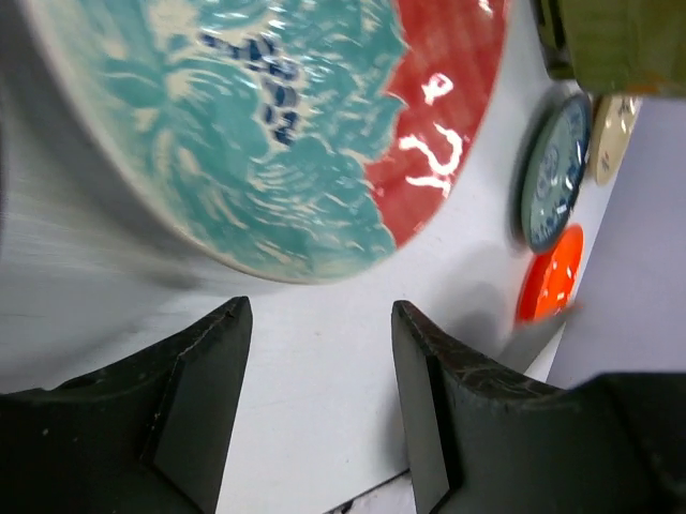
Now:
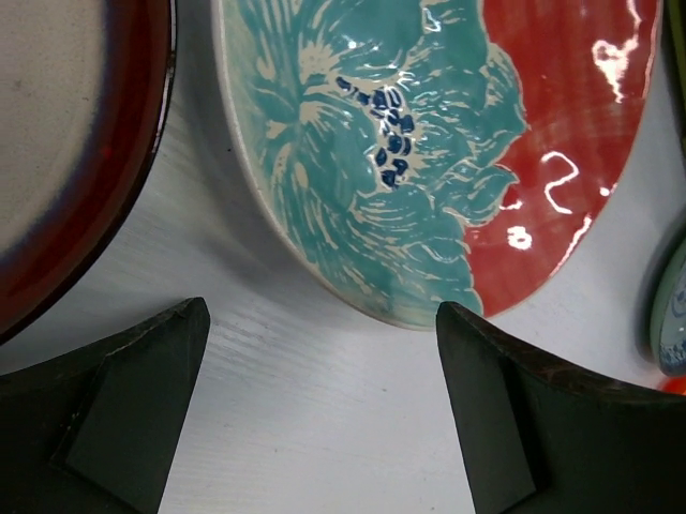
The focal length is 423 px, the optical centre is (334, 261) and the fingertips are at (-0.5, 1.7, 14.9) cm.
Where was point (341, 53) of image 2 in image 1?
[197, 2]
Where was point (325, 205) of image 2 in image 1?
[222, 185]
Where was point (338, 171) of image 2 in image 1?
[226, 143]
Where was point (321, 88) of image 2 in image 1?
[184, 52]
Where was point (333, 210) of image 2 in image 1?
[232, 187]
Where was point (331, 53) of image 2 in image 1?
[183, 3]
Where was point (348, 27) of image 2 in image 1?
out of view
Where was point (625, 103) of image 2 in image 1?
[492, 6]
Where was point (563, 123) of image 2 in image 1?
[439, 35]
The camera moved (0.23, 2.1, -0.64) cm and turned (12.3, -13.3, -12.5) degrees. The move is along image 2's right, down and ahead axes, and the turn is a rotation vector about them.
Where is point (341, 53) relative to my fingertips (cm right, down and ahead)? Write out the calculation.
In image 1: (197, 2)
Lens distortion: small
Without the rotation = (197, 2) rotated by (-12.3, 13.3, 12.5) degrees = (349, 109)
Parallax in y = 109 - 53 = 56 px
Pixels from centre = 109 - 261 = -152 px
Depth = (focal length * move down - pixels from centre * move ahead) / parallax = (423 * 2.1 - (-152) * (-0.64)) / 56 = (888.3 - 97.28) / 56 = 791.02 / 56 = 14.1 cm
Right of the camera = (x - centre x) * depth / focal length = (341 - 334) * 14.1 / 423 = 0.2 cm
Down from the camera = (y - centre y) * depth / focal length = (53 - 261) * 14.1 / 423 = -6.9 cm
From the fingertips = (right, down, depth) - fingertips = (0.2, -6.9, 14.1) - (-0.5, 1.7, 14.9) = (0.7, -8.6, -0.8) cm
Between the fingers? no
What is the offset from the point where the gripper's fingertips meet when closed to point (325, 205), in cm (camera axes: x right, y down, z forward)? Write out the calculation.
In image 1: (222, 185)
Lens distortion: small
Without the rotation = (222, 185) rotated by (-12.3, 13.3, 12.5) degrees = (332, 266)
Parallax in y = 266 - 205 = 61 px
Pixels from centre = 266 - 261 = 5 px
Depth = (focal length * move down - pixels from centre * move ahead) / parallax = (423 * 2.1 - 5 * (-0.64)) / 61 = (888.3 - (-3.2)) / 61 = 891.5 / 61 = 14.6 cm
Right of the camera = (x - centre x) * depth / focal length = (325 - 334) * 14.6 / 423 = -0.3 cm
Down from the camera = (y - centre y) * depth / focal length = (205 - 261) * 14.6 / 423 = -1.9 cm
From the fingertips = (right, down, depth) - fingertips = (-0.3, -1.9, 14.6) - (-0.5, 1.7, 14.9) = (0.2, -3.6, -0.3) cm
Between the fingers? no
